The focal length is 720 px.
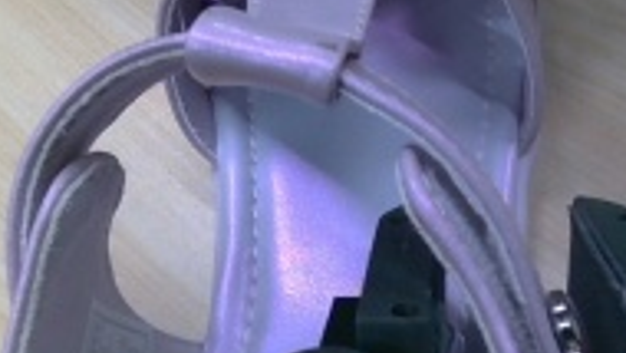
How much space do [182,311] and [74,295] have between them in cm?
5.2

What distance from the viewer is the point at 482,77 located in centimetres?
12.6

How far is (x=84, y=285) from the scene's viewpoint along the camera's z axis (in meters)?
0.094

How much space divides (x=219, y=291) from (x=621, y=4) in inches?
4.11

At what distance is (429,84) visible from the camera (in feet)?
0.412

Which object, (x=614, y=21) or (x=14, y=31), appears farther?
(x=14, y=31)

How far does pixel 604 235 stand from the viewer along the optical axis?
0.081m

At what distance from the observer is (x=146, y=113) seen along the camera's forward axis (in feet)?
0.572

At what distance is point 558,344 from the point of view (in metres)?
0.080

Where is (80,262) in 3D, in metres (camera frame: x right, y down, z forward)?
(-0.028, 0.011, 0.093)

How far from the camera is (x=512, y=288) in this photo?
3.10 inches

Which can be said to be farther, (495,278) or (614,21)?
(614,21)

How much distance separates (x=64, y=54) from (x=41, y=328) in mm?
118

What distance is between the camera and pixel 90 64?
188 mm

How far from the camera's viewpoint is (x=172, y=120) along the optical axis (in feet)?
0.561

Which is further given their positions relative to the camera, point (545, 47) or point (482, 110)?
point (545, 47)

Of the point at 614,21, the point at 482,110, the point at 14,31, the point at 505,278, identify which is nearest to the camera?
the point at 505,278

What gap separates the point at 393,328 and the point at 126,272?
0.305 feet

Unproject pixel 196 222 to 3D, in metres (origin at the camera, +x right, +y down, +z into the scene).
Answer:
(-0.023, 0.010, 0.153)

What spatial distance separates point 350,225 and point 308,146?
0.050 ft

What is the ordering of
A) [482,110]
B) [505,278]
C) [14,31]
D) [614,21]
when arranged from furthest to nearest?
[14,31]
[614,21]
[482,110]
[505,278]

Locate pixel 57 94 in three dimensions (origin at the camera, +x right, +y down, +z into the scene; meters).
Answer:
(-0.059, -0.019, 0.186)

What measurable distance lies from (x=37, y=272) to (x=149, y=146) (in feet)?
0.270
